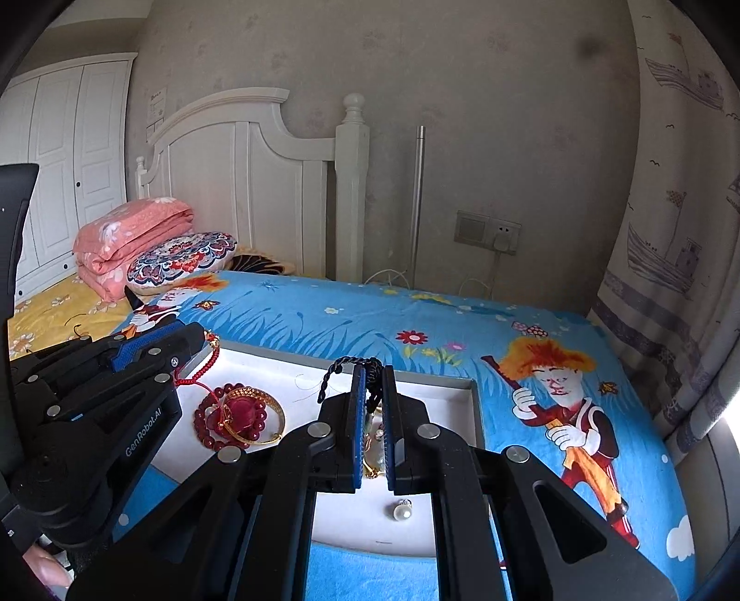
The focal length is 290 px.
nearer item, the blue cartoon sheet near x=463, y=333 vs the pearl earring near x=400, y=511: The pearl earring
nearer item, the surface at x=132, y=334 vs the surface at x=516, y=215: The surface at x=132, y=334
nearer item, the surface at x=391, y=407 vs the surface at x=286, y=321: The surface at x=391, y=407
nearer item, the surface at x=283, y=332 vs the surface at x=489, y=208: The surface at x=283, y=332
the surface at x=328, y=241 z distance from camera: 87 cm
3D dist the surface at x=489, y=208 to the surface at x=328, y=241: 49 cm
estimated 3D distance, the blue cartoon sheet near x=463, y=333 to the surface at x=132, y=334: 51 cm
